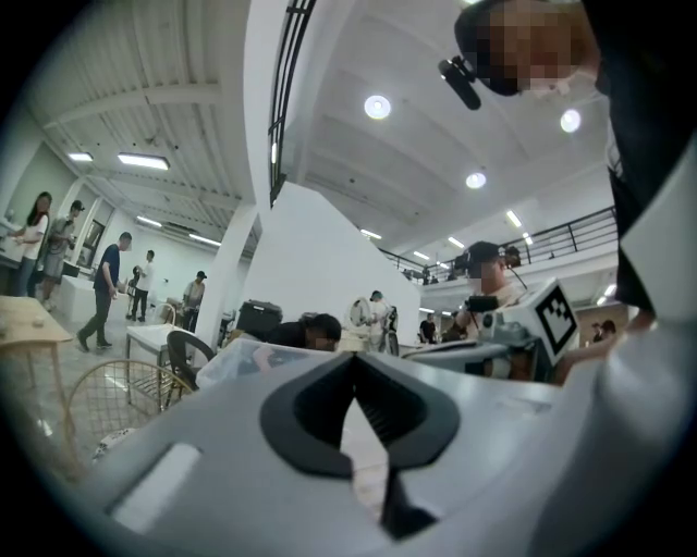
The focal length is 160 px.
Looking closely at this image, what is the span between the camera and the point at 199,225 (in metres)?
3.529

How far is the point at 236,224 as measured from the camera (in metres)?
1.947

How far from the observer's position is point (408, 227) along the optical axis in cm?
776.3

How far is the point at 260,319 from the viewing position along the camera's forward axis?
78.24 inches

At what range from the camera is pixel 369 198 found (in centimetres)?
658.1

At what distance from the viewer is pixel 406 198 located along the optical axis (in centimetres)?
615.5

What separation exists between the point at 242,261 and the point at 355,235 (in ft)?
11.943

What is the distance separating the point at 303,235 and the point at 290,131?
3480 mm

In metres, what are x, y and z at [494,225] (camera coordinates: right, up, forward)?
(6.538, 2.081, 5.859)

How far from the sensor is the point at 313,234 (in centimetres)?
337.7

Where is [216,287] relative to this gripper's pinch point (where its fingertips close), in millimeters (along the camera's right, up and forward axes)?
(-1667, -147, 1583)

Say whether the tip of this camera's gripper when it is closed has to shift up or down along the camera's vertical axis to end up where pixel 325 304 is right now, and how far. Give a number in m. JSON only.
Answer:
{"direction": "down", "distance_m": 0.597}

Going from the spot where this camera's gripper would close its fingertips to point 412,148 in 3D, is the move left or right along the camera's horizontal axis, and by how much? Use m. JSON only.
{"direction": "right", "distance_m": 1.913}

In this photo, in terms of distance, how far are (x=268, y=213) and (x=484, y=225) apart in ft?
27.402

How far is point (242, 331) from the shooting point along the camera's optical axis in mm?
1498

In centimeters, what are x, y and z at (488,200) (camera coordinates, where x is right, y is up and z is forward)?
(542.6, 279.6, 502.3)

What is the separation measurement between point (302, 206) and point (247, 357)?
342.2cm

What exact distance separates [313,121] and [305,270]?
13.043ft

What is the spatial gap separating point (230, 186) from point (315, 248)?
1925 mm

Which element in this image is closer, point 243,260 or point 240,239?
point 240,239

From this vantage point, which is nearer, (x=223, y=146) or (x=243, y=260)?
(x=223, y=146)

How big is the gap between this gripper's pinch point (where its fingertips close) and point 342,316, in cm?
334.8

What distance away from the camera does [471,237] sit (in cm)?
708.3

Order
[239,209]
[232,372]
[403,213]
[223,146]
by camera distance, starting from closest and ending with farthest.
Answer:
[232,372], [223,146], [239,209], [403,213]

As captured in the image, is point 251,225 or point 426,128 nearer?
point 251,225

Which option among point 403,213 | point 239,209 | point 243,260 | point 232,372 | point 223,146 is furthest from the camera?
point 403,213

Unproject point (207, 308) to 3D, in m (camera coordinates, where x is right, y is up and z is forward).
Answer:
(-1.733, -0.449, 1.595)
